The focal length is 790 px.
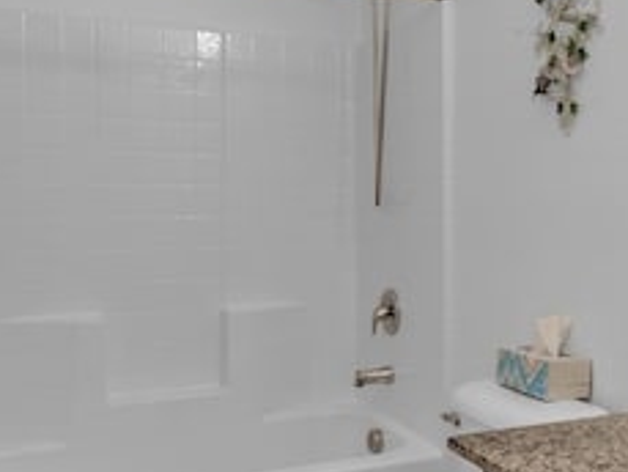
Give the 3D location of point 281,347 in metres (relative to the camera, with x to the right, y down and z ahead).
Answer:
(-0.09, 0.40, 2.95)

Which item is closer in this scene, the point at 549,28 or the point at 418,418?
the point at 549,28

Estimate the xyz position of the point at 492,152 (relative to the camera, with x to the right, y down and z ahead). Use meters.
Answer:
(0.49, -0.23, 2.08)

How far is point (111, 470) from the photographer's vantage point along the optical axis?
9.13 ft

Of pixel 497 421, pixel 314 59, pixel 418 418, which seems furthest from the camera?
pixel 314 59

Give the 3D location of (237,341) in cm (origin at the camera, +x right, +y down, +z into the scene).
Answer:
(-24, 36, 289)

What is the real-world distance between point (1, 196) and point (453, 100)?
4.78 feet

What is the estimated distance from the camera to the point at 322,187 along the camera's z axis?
3032 millimetres

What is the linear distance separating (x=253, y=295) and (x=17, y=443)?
851 mm

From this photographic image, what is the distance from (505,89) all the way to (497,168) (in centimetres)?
21

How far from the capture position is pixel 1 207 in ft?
8.89

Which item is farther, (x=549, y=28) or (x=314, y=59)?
(x=314, y=59)

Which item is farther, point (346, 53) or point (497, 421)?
point (346, 53)

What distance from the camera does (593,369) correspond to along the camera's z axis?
1652 mm

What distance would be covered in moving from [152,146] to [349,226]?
0.77 meters

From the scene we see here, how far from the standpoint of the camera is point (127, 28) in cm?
281

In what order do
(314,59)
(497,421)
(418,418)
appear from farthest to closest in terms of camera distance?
(314,59), (418,418), (497,421)

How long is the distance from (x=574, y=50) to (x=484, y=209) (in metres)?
0.59

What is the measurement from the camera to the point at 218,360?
9.61 feet

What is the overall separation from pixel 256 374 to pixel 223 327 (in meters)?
0.20

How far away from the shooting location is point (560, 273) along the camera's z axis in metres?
1.78

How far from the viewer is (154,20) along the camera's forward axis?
285cm

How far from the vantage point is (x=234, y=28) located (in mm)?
2914
